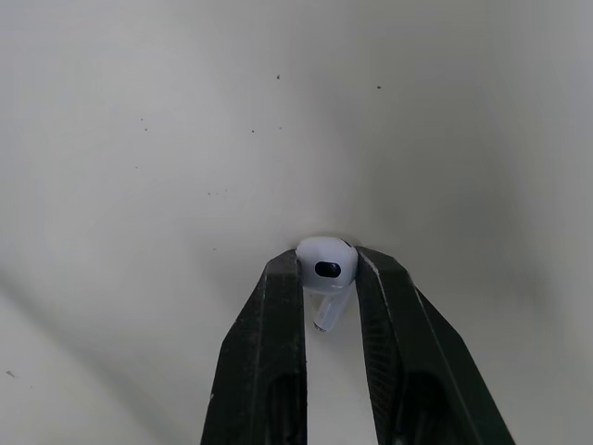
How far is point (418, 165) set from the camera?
0.092 m

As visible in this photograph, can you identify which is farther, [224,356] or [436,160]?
[436,160]

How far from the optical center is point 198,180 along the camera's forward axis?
96 mm

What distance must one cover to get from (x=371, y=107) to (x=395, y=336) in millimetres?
53

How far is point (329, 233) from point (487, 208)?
0.043m

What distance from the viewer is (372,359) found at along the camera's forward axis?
0.075 m

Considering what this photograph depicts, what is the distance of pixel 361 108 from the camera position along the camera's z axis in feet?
0.285

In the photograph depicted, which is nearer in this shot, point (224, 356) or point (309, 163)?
point (224, 356)

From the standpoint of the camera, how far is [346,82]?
0.277 ft

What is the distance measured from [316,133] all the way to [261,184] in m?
0.019

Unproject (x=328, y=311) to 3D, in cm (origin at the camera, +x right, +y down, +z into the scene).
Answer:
(0.9, 2.5, 10.2)

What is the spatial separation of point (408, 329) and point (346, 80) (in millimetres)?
57

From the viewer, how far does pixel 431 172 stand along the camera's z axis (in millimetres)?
93

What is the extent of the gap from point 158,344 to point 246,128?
0.078 metres

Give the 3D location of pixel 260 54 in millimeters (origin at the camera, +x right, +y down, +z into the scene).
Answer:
(-9, -39, 83)

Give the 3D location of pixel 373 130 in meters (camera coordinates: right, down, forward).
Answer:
(0.019, -0.023, 0.089)

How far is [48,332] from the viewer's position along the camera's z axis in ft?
0.405

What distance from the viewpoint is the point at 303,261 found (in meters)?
0.096

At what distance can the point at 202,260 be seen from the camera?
0.348 ft

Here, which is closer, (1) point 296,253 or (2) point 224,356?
(2) point 224,356
